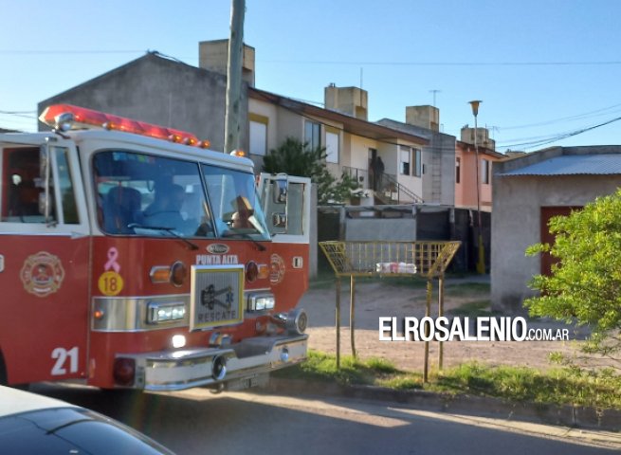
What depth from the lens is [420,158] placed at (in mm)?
41438

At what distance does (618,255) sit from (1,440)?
19.0 feet

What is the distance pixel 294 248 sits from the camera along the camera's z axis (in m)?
9.05

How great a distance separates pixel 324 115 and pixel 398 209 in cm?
658

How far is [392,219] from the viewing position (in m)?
25.9

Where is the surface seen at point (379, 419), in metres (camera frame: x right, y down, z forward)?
(0.70, 1.95, 7.71)

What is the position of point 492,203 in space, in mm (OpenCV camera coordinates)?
(3757, -499, 15703)

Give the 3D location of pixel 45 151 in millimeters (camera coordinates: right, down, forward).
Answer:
(-2131, -613, 6109)

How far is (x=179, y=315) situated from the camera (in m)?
6.75

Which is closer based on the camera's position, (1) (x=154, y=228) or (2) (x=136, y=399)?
(1) (x=154, y=228)

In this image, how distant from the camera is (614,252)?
6.84 metres

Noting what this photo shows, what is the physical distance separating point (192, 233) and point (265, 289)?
4.60ft

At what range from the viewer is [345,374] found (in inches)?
353

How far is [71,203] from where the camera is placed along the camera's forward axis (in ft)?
20.8

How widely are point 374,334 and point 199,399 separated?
5.27m

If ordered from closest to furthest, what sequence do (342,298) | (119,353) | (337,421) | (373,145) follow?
(119,353) < (337,421) < (342,298) < (373,145)

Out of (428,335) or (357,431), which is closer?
(357,431)

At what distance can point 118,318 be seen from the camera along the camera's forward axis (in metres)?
6.36

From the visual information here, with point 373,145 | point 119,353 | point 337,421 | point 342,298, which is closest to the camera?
point 119,353

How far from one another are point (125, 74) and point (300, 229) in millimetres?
21392

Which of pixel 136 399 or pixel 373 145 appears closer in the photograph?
pixel 136 399

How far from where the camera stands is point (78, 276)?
6.30 m

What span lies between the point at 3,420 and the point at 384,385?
6.46 meters
